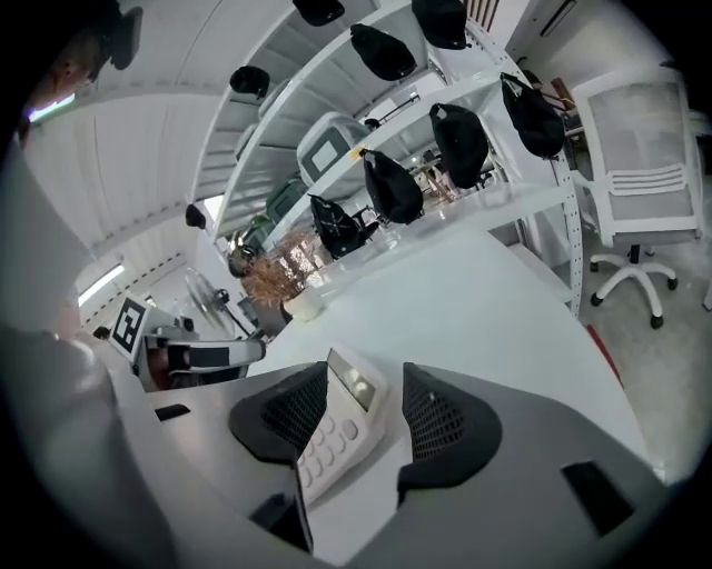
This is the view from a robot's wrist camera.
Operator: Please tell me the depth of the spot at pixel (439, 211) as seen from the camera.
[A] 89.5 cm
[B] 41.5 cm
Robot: [A]
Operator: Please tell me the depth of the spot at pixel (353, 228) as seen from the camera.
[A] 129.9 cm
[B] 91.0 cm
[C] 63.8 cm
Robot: [C]
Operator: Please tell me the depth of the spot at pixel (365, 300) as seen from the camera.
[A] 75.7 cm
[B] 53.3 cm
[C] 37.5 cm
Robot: [C]
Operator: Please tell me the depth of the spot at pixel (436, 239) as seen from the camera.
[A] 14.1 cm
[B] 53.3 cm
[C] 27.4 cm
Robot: [B]
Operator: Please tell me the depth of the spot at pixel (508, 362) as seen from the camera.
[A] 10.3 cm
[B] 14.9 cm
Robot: [A]
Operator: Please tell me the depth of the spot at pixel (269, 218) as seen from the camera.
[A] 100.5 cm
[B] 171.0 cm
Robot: [A]
